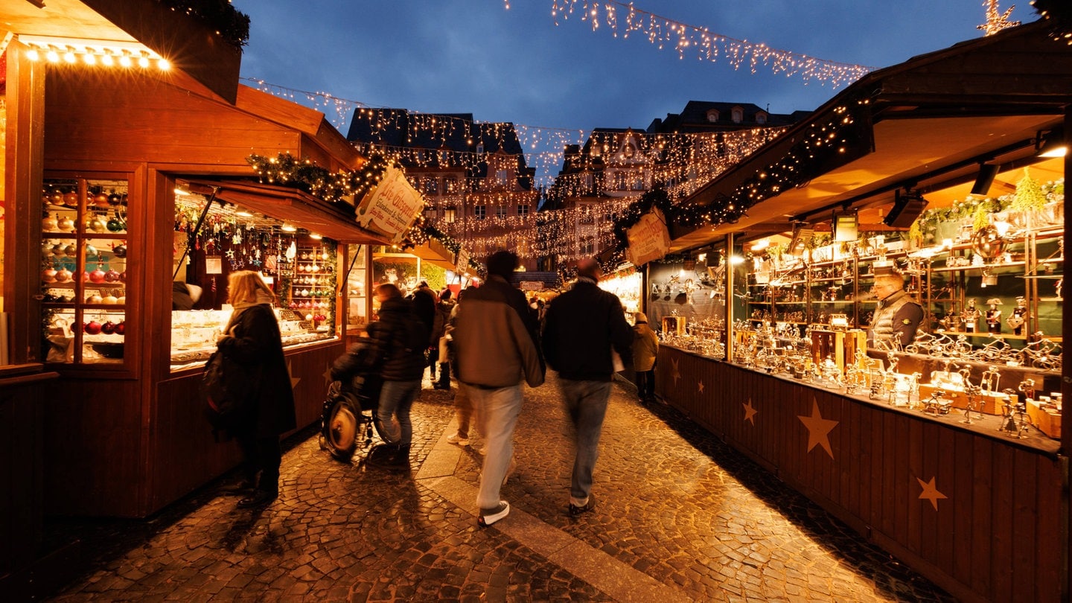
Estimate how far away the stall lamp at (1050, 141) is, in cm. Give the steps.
Edge pixels: (1034, 143), (1066, 143)
Physical span ≈ 20.2 cm
Apparent span = 1066 − 1034 = 32 px
Focal length ≈ 440 px
Distance = focal length × physical span / apparent span = 440 × 20.2 / 32 = 277.8 cm
